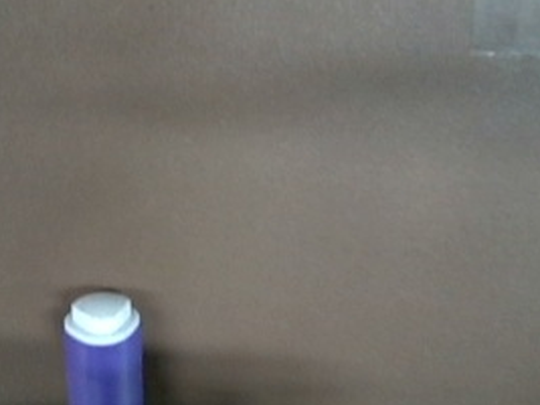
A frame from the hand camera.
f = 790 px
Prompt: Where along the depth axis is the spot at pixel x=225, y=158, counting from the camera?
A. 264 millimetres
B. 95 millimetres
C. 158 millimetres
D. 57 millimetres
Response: C.

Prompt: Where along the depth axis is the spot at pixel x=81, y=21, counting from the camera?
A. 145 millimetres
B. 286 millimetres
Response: A.

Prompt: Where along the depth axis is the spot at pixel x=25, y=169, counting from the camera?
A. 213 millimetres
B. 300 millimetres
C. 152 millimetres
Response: C.

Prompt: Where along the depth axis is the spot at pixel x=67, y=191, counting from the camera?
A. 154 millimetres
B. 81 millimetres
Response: A.

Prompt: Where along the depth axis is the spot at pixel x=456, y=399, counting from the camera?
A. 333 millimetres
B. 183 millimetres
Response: B.

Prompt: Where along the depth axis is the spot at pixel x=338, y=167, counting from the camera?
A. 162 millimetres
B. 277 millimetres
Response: A.

